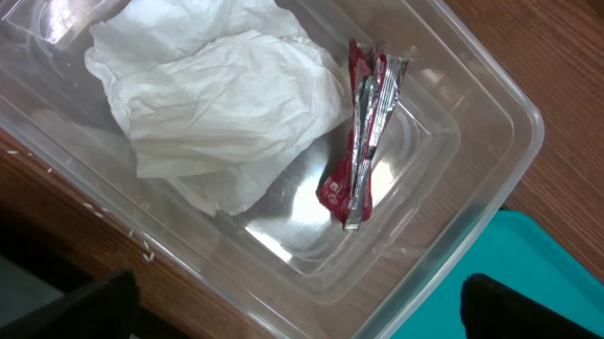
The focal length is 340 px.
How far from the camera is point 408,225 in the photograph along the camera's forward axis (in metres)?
0.289

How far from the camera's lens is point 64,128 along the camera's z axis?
0.238 metres

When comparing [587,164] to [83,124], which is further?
[587,164]

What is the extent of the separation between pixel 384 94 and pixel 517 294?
14.1 centimetres

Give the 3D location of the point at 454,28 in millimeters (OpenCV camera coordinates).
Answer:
(79, -73, 174)

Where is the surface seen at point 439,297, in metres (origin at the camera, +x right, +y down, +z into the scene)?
(0.123, 0.114, 0.300)

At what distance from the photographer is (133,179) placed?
0.811ft

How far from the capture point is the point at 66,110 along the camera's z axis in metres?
0.241

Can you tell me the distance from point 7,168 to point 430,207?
12.90 inches

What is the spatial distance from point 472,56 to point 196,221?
0.693ft

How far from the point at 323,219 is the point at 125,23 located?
8.00 inches

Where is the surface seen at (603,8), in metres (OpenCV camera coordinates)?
(0.270, -0.144, 0.299)

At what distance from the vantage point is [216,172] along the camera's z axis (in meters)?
0.233

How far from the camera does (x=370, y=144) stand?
8.41 inches

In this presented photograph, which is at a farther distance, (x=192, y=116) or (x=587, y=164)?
(x=587, y=164)

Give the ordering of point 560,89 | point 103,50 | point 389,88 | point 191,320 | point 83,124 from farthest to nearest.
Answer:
point 560,89 > point 191,320 > point 83,124 > point 103,50 > point 389,88

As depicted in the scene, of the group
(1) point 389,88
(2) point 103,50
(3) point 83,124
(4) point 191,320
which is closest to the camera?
(1) point 389,88

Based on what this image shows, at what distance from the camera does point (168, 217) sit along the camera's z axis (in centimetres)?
25.1

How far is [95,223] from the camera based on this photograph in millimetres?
254

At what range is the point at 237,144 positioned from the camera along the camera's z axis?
0.732ft

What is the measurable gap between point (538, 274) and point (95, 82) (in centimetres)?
41.2

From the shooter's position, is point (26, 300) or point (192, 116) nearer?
point (192, 116)

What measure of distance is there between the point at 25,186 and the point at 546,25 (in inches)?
17.53
